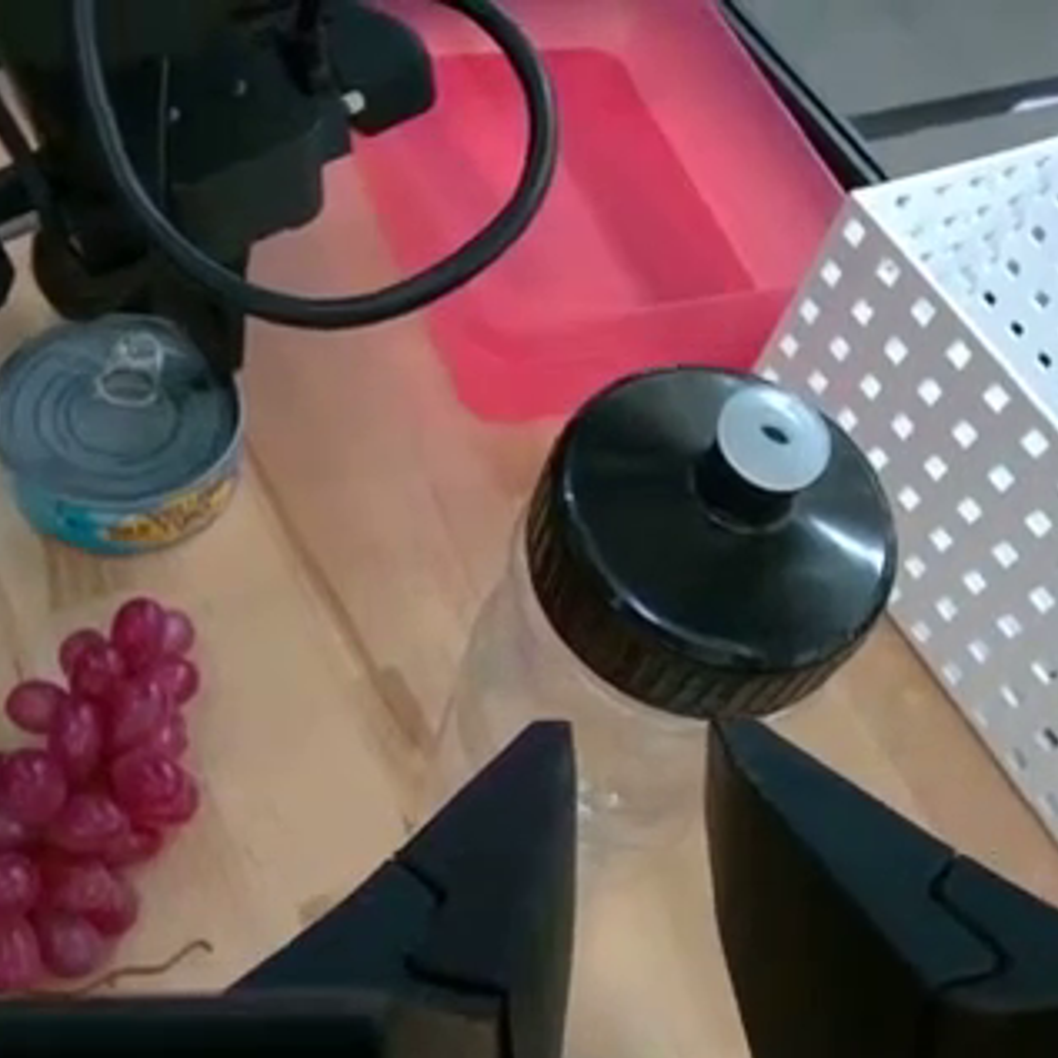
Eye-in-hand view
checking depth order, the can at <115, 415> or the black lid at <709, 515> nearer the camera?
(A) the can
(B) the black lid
(B) the black lid
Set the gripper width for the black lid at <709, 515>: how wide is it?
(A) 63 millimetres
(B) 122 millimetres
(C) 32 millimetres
(A) 63 millimetres
